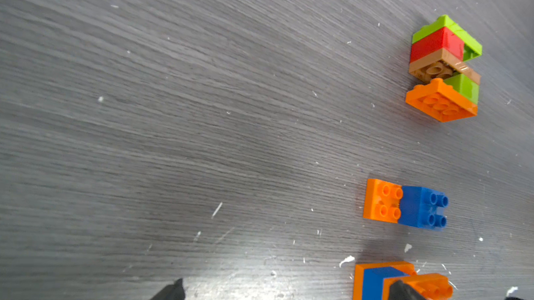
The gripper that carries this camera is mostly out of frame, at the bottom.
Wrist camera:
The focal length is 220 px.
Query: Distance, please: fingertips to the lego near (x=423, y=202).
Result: Around 5.7 inches to the lego near (x=423, y=202).
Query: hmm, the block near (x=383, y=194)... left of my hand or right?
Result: Looks like right.
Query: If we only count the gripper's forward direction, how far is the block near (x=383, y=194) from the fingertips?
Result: I'd say 3.6 inches.
